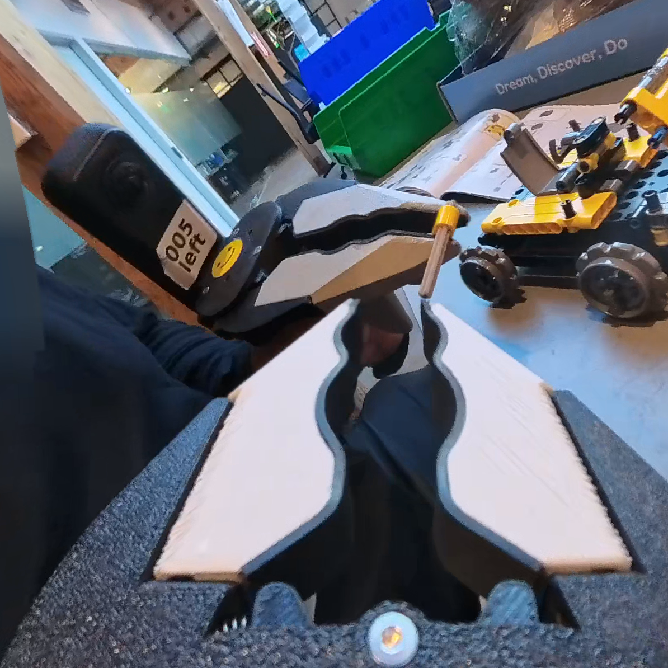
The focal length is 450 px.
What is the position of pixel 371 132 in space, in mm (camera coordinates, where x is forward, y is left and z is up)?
(625, -57, 273)

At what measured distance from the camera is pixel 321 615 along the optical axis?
6.69 inches

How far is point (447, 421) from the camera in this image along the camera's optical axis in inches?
3.85

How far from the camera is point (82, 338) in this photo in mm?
278

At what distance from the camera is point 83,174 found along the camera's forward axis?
210 millimetres

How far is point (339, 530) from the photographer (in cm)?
7.0

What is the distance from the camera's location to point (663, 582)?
0.178 feet

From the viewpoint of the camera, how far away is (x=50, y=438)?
0.707 feet

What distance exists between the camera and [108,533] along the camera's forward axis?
7.2 cm

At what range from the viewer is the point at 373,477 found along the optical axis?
0.228 meters

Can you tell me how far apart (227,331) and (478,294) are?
14.6cm

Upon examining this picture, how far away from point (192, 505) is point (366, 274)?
0.398 ft

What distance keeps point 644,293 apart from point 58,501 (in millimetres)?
252

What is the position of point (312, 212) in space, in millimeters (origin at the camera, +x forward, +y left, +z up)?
(228, 8, 59)

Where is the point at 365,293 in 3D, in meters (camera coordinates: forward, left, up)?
(0.185, -0.015, 0.016)
